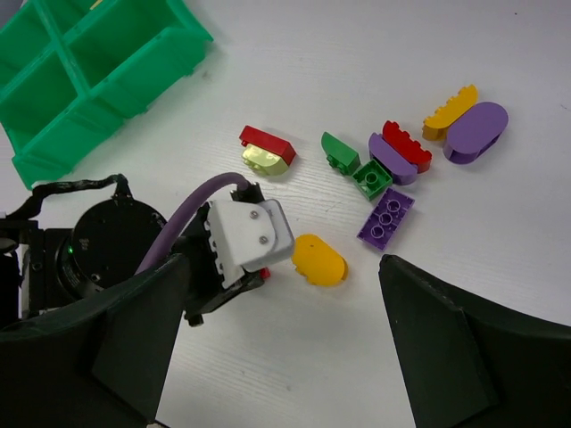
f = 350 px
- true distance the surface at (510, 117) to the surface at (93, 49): 22.0 inches
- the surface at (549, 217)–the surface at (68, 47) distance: 24.7 inches
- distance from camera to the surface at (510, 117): 14.6 inches
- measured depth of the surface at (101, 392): 3.2 inches
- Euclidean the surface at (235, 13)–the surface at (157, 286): 20.4 inches
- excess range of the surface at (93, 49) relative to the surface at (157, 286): 15.6 inches
